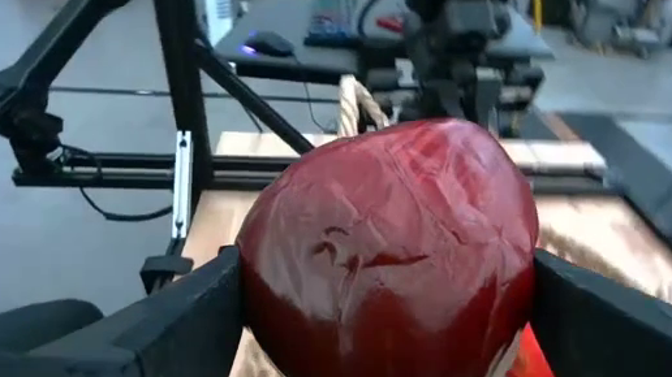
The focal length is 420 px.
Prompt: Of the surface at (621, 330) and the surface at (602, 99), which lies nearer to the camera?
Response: The surface at (621, 330)

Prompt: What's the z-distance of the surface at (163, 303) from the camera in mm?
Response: 74 mm

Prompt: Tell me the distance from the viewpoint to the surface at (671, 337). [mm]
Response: 60 mm

